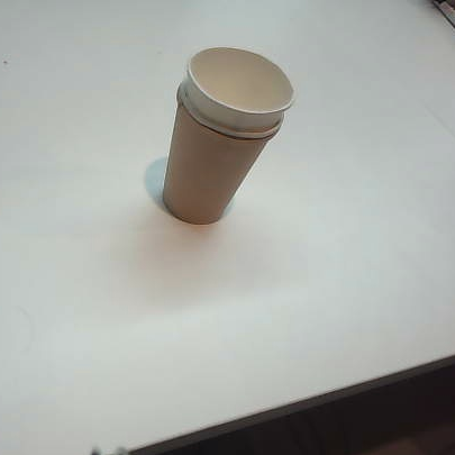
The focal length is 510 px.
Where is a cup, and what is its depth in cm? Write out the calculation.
Location: (207, 140)
Edges: (174, 214), (254, 54)
Apparent span = √((254 - 174)² + (214 - 54)²) = 179 px
Real span ≈ 12.7 cm
Distance = focal length · real span / apparent span = 510 · 12.7 / 179 = 36.2 cm
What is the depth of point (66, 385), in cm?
30.2
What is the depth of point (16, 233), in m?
0.363
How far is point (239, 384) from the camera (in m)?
0.327
